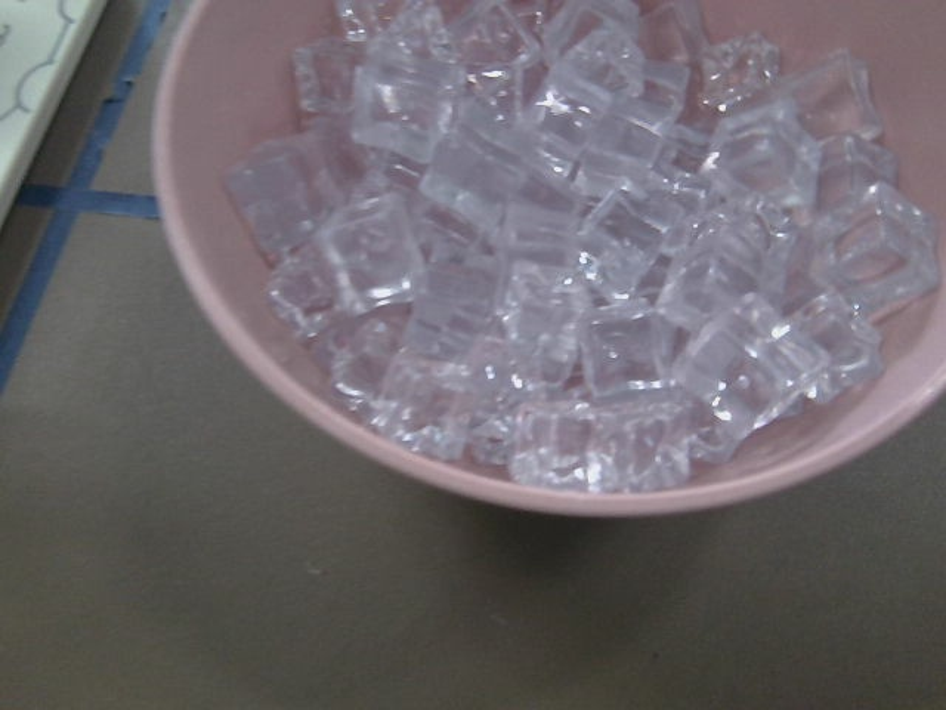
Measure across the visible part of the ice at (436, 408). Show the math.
True size ≈ 2.3 cm
Opposite edges: (378, 395), (469, 416)
Size in the image = sqrt((469 - 378)^2 + (416 - 395)^2) = 93 px
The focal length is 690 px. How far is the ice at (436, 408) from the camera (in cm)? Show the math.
Distance = focal length * true size / size in the image = 690 * 2.3 / 93 = 17.1 cm
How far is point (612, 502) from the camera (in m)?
0.127
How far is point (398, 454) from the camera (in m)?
0.129
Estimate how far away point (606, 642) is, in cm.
20.4
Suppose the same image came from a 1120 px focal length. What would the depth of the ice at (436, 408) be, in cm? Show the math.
Distance = focal length * true size / size in the image = 1120 * 2.3 / 93 = 27.7 cm
